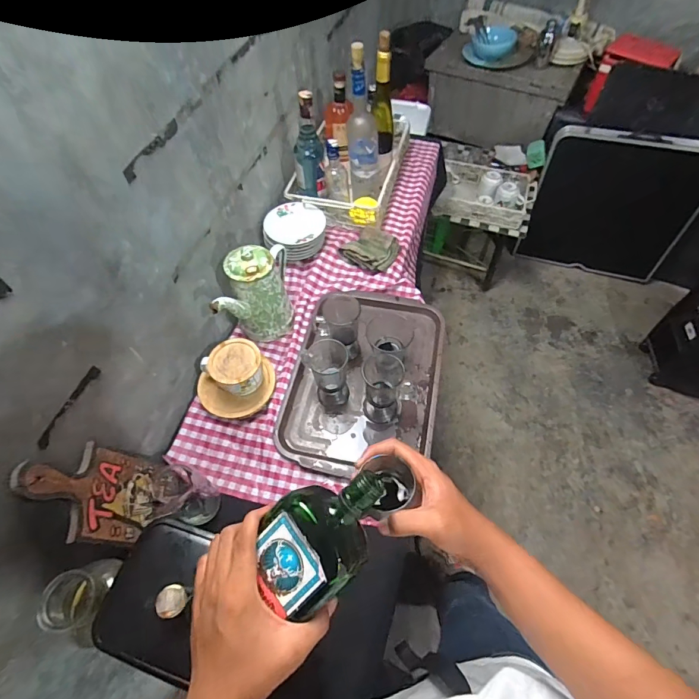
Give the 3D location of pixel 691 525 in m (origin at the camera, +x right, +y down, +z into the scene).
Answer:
(1.200, 0.618, 1.403)

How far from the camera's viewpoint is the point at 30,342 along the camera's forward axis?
490 millimetres

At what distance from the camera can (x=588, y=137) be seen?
1.594 metres

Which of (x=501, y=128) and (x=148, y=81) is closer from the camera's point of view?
(x=148, y=81)

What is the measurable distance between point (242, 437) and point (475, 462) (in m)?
1.018

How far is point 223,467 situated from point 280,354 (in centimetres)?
27.4

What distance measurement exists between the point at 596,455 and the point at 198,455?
1439mm

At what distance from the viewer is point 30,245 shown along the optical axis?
46.6 cm

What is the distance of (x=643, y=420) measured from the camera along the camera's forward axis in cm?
160.3

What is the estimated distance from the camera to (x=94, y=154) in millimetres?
519

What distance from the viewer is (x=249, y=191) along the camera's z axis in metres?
0.941

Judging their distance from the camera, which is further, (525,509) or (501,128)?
(501,128)

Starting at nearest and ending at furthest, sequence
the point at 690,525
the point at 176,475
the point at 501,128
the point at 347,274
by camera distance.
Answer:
the point at 176,475 → the point at 347,274 → the point at 690,525 → the point at 501,128

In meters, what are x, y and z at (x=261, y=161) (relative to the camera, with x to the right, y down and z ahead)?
(-0.213, -0.455, 0.971)

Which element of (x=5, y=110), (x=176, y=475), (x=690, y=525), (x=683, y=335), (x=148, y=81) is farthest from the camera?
(x=683, y=335)

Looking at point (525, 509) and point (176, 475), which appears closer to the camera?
point (176, 475)

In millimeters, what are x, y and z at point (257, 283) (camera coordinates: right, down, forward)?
(-184, -132, 798)

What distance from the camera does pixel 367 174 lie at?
1.046 m

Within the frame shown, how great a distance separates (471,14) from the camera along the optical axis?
6.038ft

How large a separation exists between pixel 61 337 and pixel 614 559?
65.78 inches

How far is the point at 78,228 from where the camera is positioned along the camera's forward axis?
20.43 inches

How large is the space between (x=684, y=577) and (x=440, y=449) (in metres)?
0.855

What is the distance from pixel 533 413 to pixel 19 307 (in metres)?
1.641
